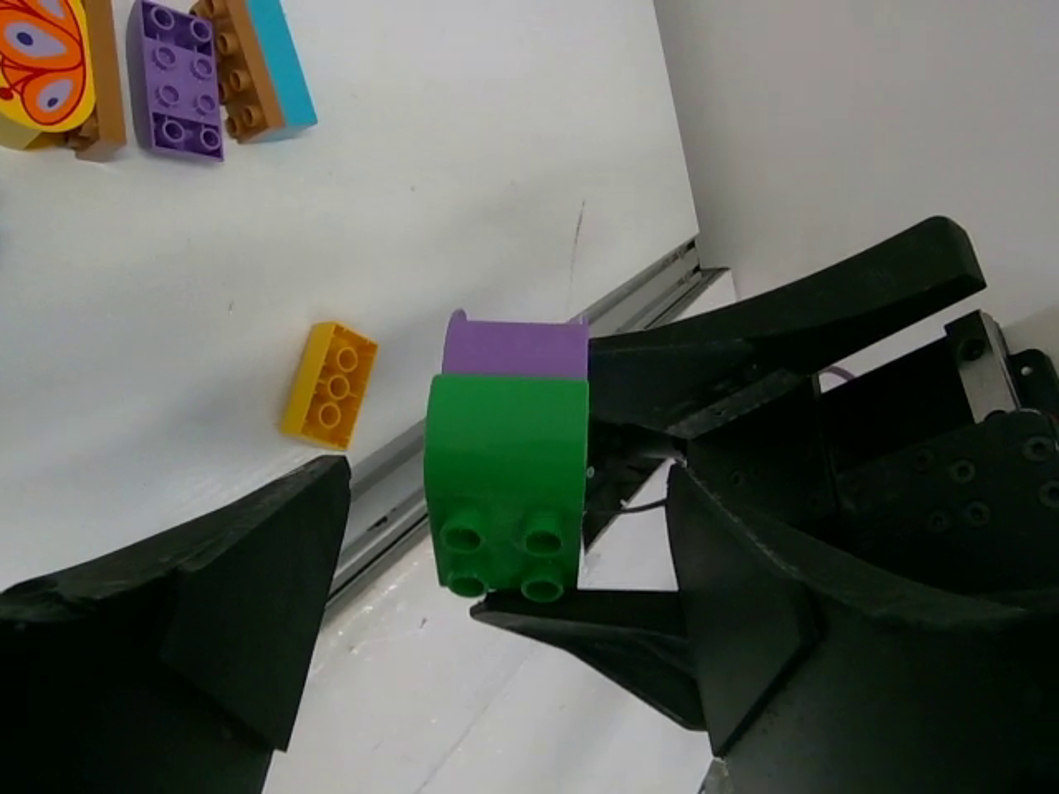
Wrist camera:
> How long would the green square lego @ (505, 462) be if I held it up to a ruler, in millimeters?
approx. 49 millimeters
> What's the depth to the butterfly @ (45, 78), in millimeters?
approx. 238 millimeters
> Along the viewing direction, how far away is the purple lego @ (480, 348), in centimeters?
approx. 14.5 centimeters
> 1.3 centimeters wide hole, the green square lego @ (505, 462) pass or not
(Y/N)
N
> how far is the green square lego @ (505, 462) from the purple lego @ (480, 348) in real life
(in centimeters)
approx. 2.9 centimeters
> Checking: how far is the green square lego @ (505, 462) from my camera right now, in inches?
approx. 5.1 inches
